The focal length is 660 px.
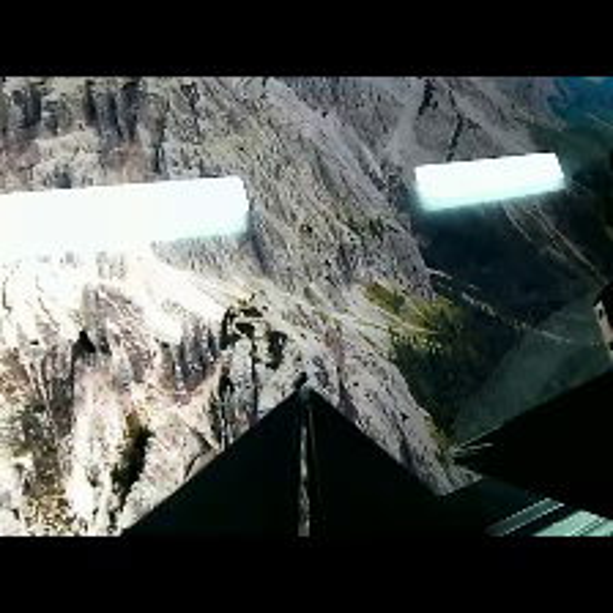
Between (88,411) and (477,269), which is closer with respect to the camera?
(88,411)

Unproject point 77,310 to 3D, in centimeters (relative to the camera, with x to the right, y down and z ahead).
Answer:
(-14.4, -0.5, 45.4)

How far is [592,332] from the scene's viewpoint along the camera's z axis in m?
0.680

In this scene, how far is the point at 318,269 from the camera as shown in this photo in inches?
21.67

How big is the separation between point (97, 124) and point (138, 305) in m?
0.141

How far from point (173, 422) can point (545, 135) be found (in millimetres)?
526

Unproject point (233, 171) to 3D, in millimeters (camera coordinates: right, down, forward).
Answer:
(-42, -120, 536)

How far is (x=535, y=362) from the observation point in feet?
2.080

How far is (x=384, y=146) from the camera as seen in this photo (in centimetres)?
61.5

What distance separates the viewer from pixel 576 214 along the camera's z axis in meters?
0.714

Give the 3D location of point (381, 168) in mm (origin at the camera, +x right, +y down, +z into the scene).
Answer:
(88, -138, 608)

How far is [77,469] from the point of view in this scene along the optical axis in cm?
42.9

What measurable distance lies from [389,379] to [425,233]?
0.148 metres

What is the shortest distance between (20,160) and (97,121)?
0.216ft

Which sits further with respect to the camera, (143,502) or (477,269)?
(477,269)

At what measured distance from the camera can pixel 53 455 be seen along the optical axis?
1.393 ft

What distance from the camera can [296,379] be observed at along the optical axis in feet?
1.693

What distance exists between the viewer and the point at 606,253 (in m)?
0.721

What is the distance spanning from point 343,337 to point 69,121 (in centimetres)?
26.9

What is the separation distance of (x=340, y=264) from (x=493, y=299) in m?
0.170
